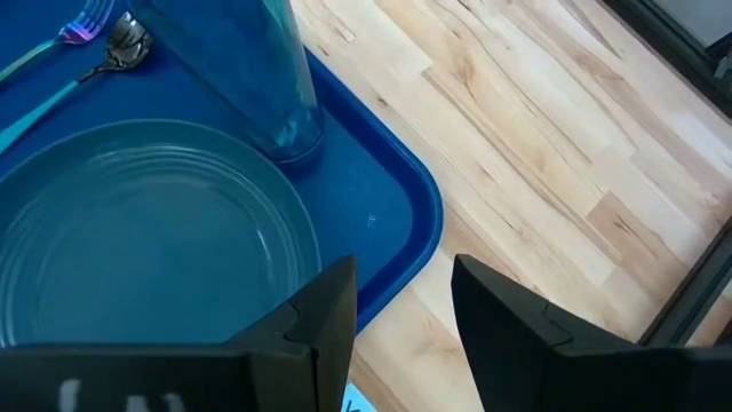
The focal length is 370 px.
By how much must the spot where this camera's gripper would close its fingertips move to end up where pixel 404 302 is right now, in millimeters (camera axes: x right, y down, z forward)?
(19, 61, 203)

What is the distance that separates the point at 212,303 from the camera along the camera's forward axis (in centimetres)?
28.9

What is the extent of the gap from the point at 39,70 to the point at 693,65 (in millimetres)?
651

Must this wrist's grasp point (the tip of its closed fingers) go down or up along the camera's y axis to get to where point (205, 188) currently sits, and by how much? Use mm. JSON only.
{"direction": "up", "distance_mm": 34}

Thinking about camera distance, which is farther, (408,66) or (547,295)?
(408,66)

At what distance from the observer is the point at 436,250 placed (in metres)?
0.327

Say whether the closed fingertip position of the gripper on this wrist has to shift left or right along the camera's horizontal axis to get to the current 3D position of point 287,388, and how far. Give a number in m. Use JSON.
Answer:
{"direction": "left", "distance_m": 0.021}

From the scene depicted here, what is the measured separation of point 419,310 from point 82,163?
0.942ft

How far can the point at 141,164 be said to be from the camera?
29.3cm

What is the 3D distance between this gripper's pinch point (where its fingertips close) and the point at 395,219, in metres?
0.220

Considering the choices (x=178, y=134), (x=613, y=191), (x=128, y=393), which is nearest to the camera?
(x=128, y=393)

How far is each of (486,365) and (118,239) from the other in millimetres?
305

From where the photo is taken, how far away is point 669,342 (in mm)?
316

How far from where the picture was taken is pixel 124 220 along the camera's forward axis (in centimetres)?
29.3

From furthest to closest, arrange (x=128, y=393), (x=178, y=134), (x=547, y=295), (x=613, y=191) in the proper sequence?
(x=613, y=191) → (x=547, y=295) → (x=178, y=134) → (x=128, y=393)

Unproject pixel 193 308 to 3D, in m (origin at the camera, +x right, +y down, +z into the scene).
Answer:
(-0.135, 0.078, 0.287)

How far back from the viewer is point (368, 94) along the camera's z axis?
1.178 ft

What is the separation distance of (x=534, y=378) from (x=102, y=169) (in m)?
0.329

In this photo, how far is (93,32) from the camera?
0.332 m

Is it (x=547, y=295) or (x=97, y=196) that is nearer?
(x=97, y=196)

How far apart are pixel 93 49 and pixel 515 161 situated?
1.323ft

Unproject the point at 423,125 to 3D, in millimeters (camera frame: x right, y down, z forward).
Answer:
(53, -79, 358)

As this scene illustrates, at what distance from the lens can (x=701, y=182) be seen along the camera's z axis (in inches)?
15.08

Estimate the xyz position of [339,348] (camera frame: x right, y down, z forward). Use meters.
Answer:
(-0.006, 0.029, 0.077)

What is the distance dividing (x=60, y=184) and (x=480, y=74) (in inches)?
15.04

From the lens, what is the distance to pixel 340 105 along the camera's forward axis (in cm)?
33.8
